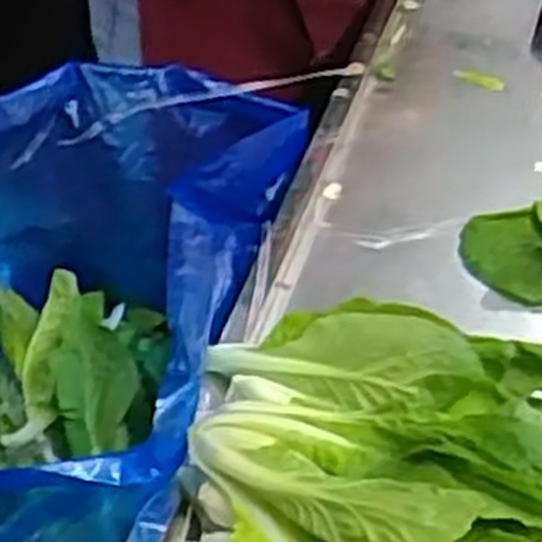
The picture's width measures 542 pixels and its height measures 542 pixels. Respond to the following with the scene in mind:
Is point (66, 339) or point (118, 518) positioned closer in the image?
point (118, 518)

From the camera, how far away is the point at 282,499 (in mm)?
537

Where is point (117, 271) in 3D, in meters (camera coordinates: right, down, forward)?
(-0.129, 0.000, 0.925)

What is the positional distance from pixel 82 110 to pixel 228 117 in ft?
0.364

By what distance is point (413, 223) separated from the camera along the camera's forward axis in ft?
2.690

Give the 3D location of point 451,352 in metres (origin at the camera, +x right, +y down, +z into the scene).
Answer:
(0.100, 0.046, 0.628)

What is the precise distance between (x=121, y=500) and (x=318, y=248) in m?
0.262

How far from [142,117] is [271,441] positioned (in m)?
0.355

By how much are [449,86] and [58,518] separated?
20.43 inches

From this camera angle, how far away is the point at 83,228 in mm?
875

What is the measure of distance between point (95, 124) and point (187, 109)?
7.3cm

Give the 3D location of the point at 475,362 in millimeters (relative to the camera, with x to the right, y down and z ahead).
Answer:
(113, 52, 626)

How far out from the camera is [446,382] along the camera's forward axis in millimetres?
616

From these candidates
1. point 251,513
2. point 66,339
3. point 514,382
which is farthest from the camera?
point 66,339

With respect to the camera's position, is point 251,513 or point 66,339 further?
point 66,339

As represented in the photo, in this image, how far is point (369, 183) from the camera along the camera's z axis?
0.861 m

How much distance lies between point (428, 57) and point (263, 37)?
0.157 m

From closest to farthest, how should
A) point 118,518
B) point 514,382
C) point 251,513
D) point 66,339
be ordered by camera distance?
point 251,513, point 118,518, point 514,382, point 66,339

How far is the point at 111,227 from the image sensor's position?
0.875 meters

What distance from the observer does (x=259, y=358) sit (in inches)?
25.77

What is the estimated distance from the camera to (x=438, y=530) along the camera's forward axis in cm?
48.2

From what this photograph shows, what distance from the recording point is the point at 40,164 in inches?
32.84
